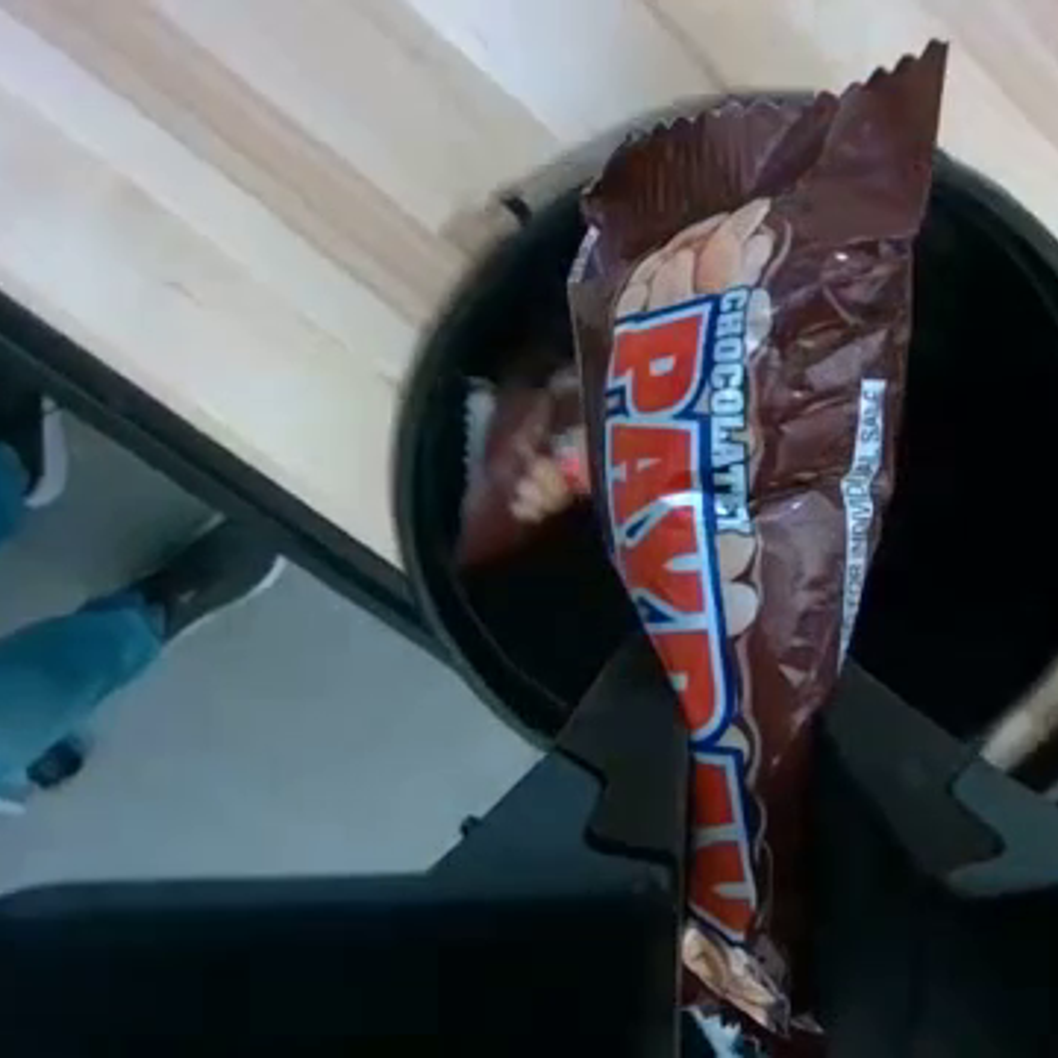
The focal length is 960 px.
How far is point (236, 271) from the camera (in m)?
0.281
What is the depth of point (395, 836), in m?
1.409
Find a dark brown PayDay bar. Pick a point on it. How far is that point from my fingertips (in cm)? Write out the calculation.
Where the fingertips would meet: pixel (761, 685), depth ≈ 10.9 cm
Dark brown PayDay bar: pixel (753, 207), depth ≈ 8.6 cm
Ahead = object depth − fingertip depth = 8.6 − 10.9 = -2.3 cm
Right of the fingertips ≈ -0.3 cm
Down from the fingertips ≈ -4.7 cm
Distance = √(ahead² + right² + down²) = √((-2.3)² + (-0.3)² + (-4.7)²) = 5.2 cm
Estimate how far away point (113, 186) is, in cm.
27.1
